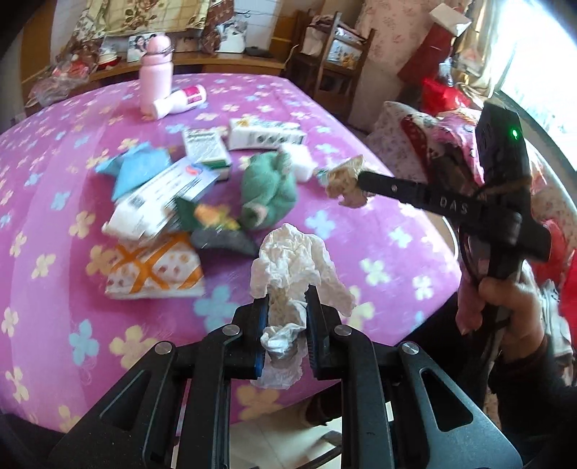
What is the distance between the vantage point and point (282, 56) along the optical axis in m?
1.346

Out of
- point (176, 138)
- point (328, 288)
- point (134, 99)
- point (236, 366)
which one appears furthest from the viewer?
point (134, 99)

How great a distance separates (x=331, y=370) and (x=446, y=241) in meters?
0.637

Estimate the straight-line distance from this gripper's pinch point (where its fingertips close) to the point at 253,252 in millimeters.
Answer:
88

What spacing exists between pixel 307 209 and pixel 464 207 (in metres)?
0.191

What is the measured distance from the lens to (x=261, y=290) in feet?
0.372

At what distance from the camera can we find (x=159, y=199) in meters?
0.163

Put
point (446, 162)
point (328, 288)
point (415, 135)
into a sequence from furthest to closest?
point (415, 135) > point (446, 162) > point (328, 288)

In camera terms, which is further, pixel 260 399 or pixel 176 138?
pixel 176 138

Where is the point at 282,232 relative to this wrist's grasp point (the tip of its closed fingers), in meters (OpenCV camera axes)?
(-0.002, -0.037, 0.003)

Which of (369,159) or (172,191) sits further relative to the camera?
(369,159)

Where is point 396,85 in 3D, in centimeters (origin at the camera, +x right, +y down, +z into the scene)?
(88.0, -119.2, 129.7)

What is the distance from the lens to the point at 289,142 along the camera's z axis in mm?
326

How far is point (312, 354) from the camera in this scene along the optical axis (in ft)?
0.233

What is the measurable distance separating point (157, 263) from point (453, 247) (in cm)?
64.7

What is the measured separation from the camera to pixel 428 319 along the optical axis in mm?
228

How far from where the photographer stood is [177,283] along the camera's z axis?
0.484 feet

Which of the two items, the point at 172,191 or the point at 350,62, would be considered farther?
the point at 350,62

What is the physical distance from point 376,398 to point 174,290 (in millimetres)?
148

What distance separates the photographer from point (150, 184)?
166mm

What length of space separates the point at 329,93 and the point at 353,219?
1.410 meters

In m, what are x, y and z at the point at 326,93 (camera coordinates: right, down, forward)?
(0.281, -0.979, 1.282)

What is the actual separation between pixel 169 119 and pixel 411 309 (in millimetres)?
495

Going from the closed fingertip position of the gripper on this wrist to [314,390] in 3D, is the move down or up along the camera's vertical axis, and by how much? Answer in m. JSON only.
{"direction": "down", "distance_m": 0.093}

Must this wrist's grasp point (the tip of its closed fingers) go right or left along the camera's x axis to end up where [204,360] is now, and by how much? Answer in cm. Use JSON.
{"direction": "left", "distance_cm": 2.6}

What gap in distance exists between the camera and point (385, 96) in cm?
139.7

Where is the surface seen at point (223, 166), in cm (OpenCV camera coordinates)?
(-7.4, -8.3, 24.7)
